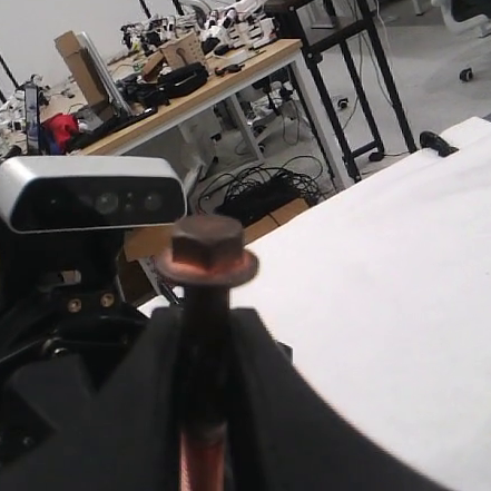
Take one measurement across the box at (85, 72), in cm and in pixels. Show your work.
Physical span ≈ 27.7 cm
Opposite edges: (63, 35), (103, 104)
Span in pixels = √((103 - 63)² + (104 - 35)²) = 80 px
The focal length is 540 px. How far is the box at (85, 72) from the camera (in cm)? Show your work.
Distance = focal length · physical span / span in pixels = 540 · 27.7 / 80 = 187.0 cm
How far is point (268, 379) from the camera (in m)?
0.087
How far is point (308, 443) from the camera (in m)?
0.069
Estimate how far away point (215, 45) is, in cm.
197.9
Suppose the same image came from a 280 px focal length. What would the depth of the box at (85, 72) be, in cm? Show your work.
Distance = focal length · physical span / span in pixels = 280 · 27.7 / 80 = 97.0 cm
